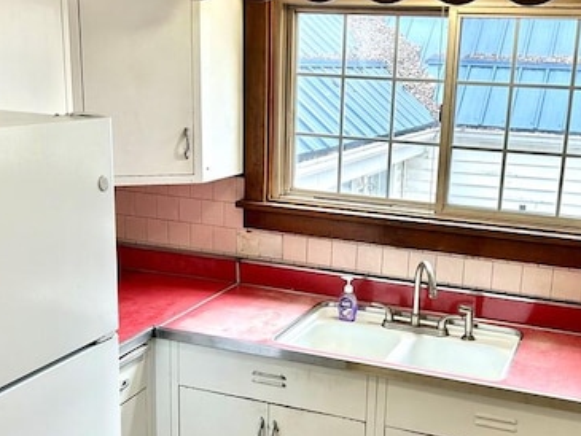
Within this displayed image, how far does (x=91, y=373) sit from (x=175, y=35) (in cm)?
119

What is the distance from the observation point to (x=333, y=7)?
8.73 ft

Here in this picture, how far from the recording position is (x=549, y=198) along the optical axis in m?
2.47

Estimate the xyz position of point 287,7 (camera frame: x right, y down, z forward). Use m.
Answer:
(-0.01, -0.76, 2.72)

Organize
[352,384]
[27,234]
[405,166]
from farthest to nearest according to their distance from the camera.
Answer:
[405,166] → [352,384] → [27,234]

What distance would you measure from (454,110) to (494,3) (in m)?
0.37

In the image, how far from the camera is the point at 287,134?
283 centimetres

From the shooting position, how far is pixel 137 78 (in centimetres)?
248

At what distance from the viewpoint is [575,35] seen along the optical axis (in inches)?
93.0

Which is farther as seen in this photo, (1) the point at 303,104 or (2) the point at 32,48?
(1) the point at 303,104

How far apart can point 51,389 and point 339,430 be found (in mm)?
956

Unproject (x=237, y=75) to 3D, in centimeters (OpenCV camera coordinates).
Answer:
(-18, -51, 272)

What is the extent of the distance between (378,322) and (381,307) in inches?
2.1

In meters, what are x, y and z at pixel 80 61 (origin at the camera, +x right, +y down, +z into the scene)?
(-0.65, -0.49, 2.42)

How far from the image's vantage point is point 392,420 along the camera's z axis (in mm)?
2185

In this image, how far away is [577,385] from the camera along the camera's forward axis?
2.01 meters

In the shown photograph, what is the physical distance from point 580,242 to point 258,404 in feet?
3.82

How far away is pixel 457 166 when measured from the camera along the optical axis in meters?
2.58

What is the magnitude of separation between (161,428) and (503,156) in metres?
1.49

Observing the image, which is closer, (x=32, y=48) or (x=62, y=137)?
(x=62, y=137)

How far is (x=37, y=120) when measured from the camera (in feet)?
5.21

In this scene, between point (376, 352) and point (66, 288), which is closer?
point (66, 288)

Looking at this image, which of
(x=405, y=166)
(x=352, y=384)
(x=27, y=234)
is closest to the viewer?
(x=27, y=234)
